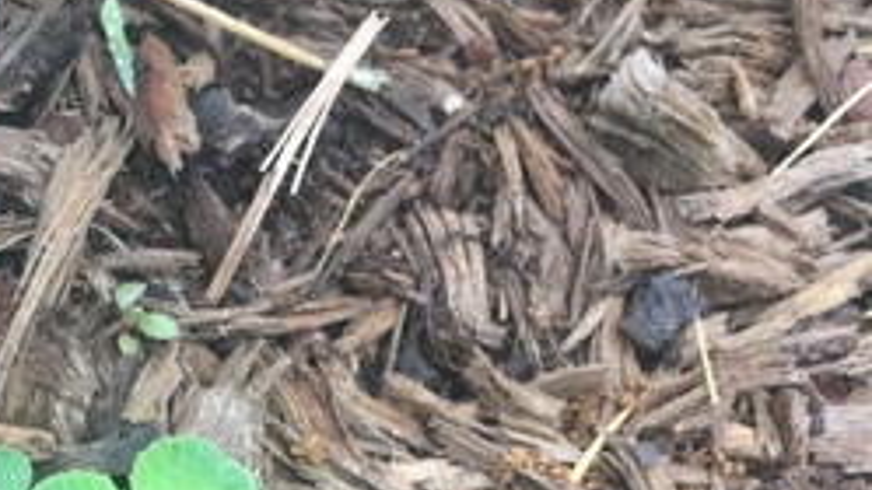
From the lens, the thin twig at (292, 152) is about 11.5in away.
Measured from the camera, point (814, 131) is 12.4in away.
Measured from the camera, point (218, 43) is 11.7in away.
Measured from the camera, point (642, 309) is 11.7in away.
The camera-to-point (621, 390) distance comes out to 11.5in.
